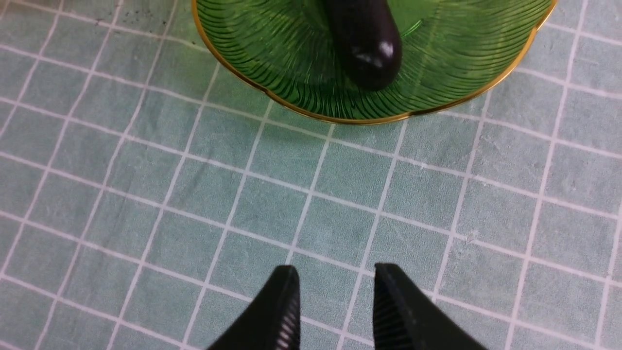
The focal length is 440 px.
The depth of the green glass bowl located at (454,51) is thirty-one centimetres.
